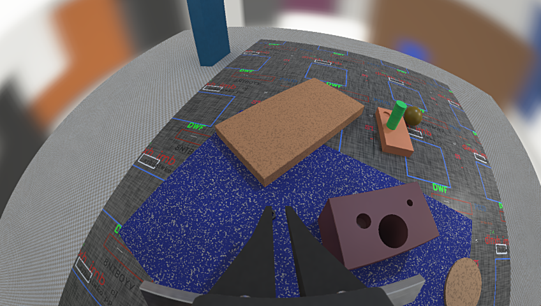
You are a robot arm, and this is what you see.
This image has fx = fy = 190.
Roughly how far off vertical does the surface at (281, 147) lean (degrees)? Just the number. 90
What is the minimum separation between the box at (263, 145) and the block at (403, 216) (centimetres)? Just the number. 8
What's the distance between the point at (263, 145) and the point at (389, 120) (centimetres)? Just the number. 22
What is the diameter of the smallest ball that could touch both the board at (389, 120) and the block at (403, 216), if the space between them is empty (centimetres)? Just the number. 9
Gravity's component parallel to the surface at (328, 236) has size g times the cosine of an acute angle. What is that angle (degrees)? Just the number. 0
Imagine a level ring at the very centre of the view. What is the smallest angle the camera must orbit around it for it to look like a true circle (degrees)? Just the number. 40
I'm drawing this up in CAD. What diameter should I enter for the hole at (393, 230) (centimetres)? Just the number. 3
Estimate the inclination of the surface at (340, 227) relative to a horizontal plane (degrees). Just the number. 1
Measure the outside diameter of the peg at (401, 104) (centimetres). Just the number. 2
